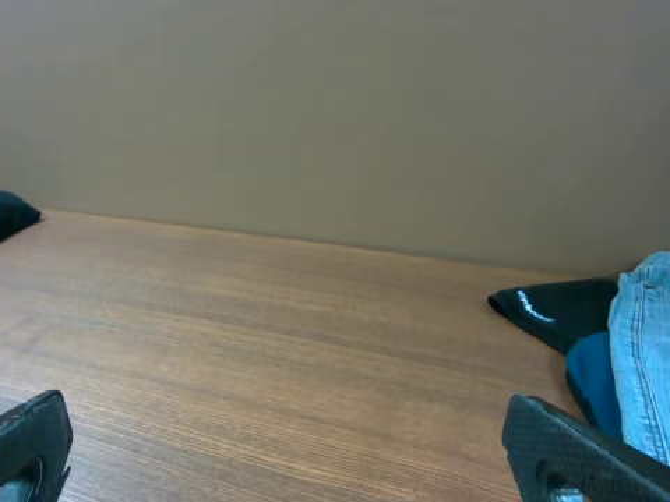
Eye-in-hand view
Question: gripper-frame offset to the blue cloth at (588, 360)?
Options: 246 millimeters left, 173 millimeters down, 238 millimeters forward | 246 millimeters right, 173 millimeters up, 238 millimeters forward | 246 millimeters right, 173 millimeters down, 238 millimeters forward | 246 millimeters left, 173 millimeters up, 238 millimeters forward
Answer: 246 millimeters right, 173 millimeters down, 238 millimeters forward

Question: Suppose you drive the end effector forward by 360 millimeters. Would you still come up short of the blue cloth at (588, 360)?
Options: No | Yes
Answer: No

